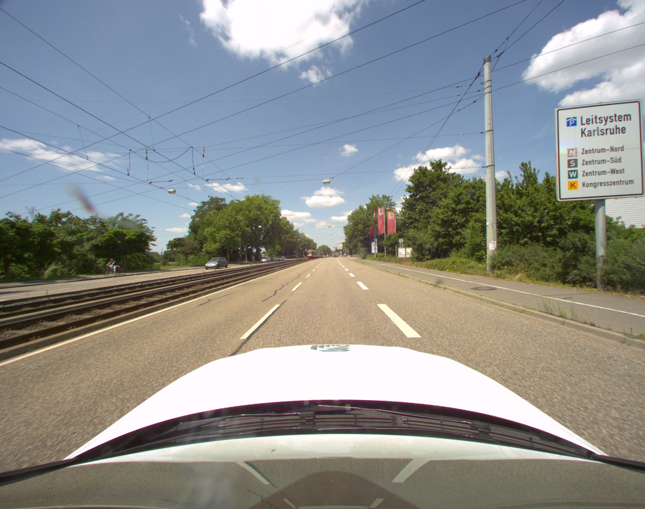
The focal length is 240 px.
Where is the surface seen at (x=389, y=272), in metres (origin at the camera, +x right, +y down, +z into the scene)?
(4.99, 1.50, 19.39)

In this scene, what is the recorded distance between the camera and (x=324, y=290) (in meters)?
9.98

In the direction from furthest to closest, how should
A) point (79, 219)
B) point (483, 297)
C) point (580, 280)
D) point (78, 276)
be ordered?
1. point (79, 219)
2. point (78, 276)
3. point (580, 280)
4. point (483, 297)

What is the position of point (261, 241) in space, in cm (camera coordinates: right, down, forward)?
(-2035, -364, 7516)

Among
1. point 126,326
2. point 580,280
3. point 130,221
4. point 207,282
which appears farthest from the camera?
point 130,221

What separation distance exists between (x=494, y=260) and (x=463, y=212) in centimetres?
1321

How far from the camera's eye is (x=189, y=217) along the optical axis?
58.2 m

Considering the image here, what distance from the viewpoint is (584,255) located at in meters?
9.86

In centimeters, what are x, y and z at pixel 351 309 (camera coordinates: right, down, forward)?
(67, 151, 654)

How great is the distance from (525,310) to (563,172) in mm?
5192

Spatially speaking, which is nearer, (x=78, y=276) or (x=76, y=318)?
(x=76, y=318)

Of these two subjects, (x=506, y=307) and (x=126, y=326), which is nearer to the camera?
(x=126, y=326)

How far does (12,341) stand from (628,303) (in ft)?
43.7

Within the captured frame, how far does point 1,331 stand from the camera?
546cm

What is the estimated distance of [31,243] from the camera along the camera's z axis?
20061mm

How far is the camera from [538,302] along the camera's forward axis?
572 centimetres

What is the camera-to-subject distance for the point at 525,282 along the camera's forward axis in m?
9.63

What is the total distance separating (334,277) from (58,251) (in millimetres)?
26012

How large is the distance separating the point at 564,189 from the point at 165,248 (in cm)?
4586

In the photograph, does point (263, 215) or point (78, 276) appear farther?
point (263, 215)

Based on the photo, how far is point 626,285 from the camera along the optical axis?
22.9 feet

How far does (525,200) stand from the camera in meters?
16.3

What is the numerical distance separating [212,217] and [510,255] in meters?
49.2
